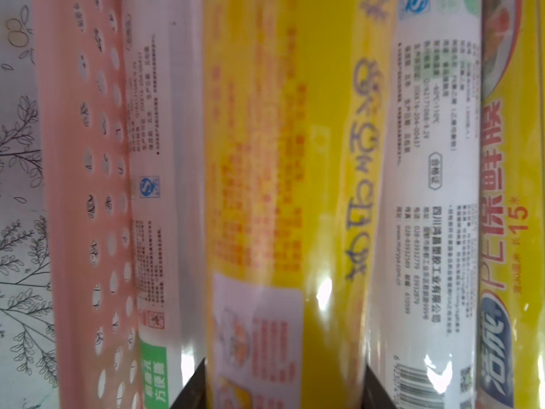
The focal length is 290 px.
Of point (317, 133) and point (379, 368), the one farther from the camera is point (379, 368).
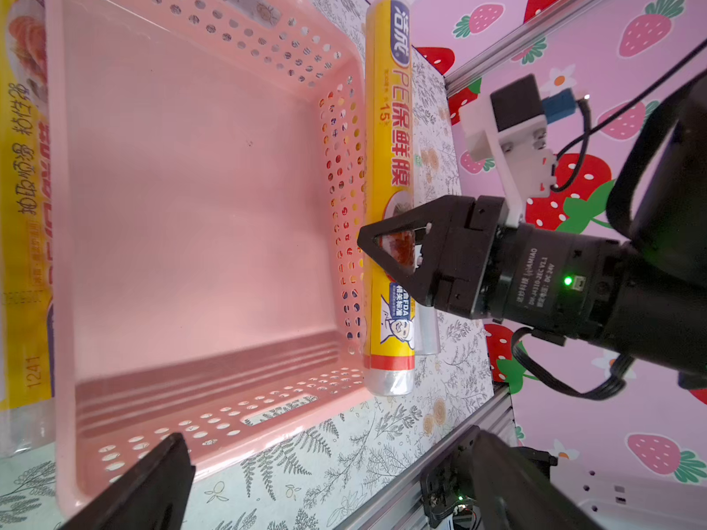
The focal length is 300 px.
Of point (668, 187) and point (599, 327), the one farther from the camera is point (599, 327).
